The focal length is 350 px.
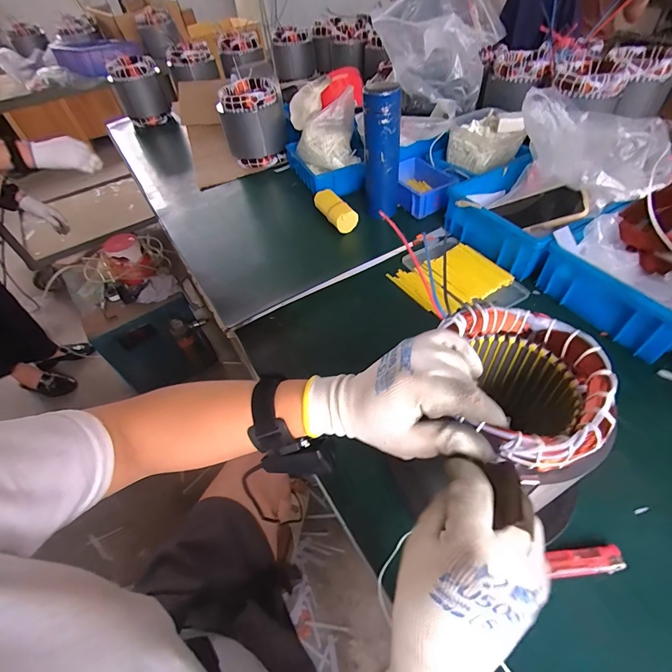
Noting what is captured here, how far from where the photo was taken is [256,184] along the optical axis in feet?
2.902

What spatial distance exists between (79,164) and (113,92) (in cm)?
170.3

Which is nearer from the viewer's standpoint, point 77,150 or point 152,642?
point 152,642

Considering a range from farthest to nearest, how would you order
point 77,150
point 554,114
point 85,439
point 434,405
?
point 77,150 > point 554,114 > point 85,439 > point 434,405

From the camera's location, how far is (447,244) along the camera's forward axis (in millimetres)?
661

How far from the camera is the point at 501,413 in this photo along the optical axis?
0.819 ft

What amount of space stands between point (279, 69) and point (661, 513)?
1725 mm

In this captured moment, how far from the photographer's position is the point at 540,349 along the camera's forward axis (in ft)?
1.049

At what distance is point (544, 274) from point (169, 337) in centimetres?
109.2

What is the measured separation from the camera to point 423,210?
2.238 ft

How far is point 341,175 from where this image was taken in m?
0.755

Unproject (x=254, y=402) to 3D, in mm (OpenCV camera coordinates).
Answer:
(-72, 59, 313)

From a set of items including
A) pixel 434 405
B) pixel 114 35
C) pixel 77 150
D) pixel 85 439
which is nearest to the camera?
pixel 434 405

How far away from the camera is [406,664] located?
0.194 m

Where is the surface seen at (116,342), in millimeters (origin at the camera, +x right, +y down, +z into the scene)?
(-700, 21, 1132)

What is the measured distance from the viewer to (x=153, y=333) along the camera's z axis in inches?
46.09

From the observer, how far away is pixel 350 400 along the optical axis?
0.922 ft

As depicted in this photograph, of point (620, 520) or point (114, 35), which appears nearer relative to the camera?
point (620, 520)

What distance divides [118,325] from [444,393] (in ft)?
3.887

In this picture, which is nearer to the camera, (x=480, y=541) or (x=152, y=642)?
(x=480, y=541)

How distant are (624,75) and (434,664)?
3.428 ft

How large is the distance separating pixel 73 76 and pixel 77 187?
98.9cm

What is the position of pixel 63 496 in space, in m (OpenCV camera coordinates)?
(-0.194, 0.114, 0.252)
